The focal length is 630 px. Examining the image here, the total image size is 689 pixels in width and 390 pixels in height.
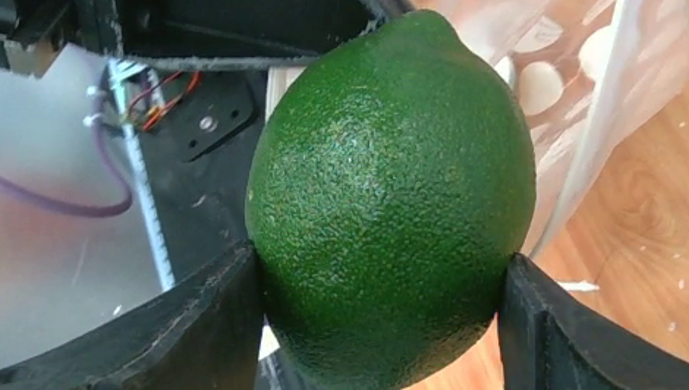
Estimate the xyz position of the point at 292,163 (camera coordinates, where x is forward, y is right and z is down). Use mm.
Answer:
(126, -10, -6)

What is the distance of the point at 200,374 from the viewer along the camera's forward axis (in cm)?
10.3

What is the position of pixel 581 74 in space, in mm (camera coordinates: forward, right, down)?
(325, 127, -65)

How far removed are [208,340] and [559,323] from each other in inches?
2.23

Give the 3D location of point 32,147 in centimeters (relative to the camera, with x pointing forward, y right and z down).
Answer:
(57.1, -26.8, -4.2)

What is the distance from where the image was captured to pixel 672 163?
305 mm

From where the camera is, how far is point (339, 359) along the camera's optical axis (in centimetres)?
13.1

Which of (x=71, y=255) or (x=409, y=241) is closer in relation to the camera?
(x=409, y=241)

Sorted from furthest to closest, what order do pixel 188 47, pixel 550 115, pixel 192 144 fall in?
pixel 192 144
pixel 550 115
pixel 188 47

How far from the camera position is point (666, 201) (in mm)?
303

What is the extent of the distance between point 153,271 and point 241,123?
124 millimetres

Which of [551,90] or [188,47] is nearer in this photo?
[188,47]

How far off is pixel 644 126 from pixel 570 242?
7.2 cm

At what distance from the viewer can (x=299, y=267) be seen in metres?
0.125

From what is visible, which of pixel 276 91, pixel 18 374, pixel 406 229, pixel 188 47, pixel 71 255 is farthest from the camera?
pixel 71 255

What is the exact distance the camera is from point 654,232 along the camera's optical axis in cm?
30.2

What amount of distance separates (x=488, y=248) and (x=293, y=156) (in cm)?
4.2

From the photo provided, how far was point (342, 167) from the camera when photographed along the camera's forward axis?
4.71 inches

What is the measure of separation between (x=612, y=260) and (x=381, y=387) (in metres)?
0.216

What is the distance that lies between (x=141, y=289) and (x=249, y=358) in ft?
1.171

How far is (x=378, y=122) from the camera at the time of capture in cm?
11.9

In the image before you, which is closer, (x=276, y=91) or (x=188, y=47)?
(x=188, y=47)

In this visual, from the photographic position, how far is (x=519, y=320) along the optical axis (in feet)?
0.362
